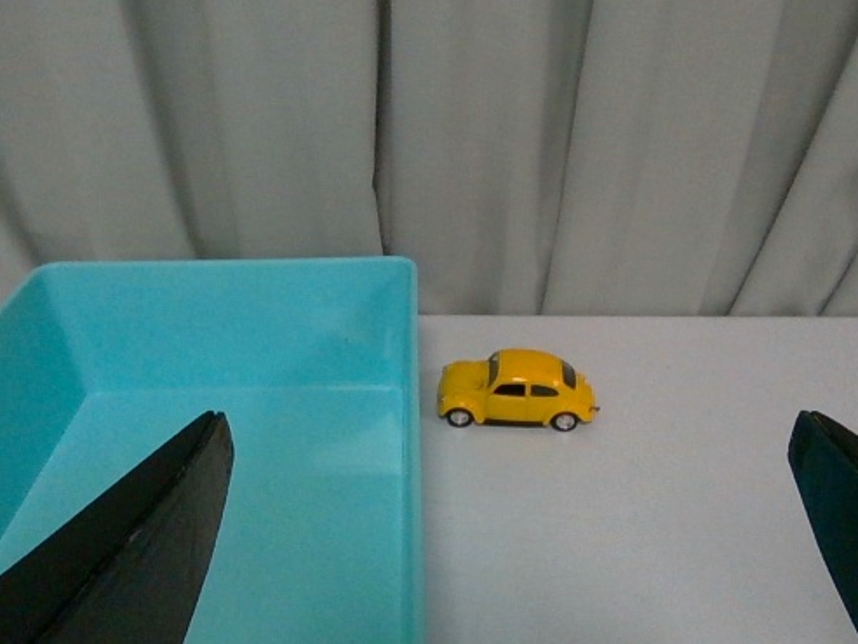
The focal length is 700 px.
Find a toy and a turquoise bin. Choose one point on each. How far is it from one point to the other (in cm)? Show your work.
Toy: at (514, 387), depth ≈ 44.4 cm
Turquoise bin: at (100, 357), depth ≈ 47.0 cm
Gap across the image ≈ 27.9 cm
Depth gap = 47.0 − 44.4 = 2.6 cm
Total distance = √(gap across the image² + depth gap²) = √(27.9² + 2.6²) = 28.0 cm
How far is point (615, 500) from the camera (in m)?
0.410
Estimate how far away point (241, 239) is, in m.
0.516
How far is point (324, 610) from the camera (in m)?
0.346
